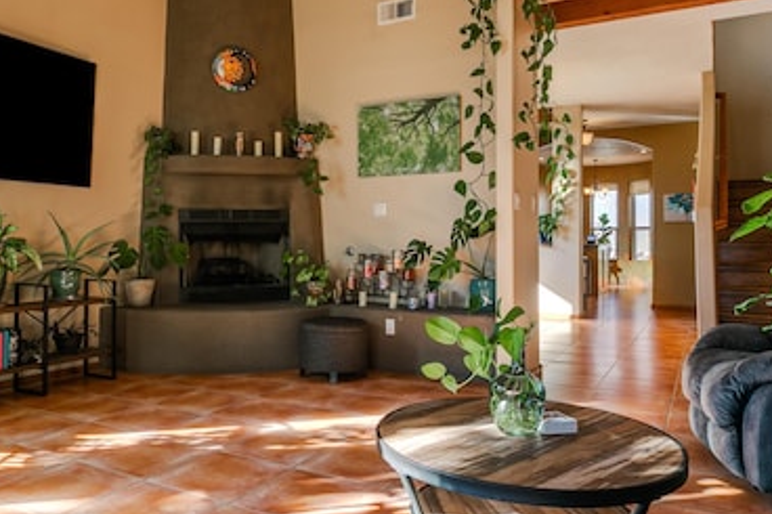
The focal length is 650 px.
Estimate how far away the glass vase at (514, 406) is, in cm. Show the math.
Edge pixels: (517, 368), (517, 436)
Physical size: about 19.6 cm
Apparent size = 436 - 368 = 68 px
Distance = focal length * physical size / apparent size = 650 * 19.6 / 68 = 187.4 cm
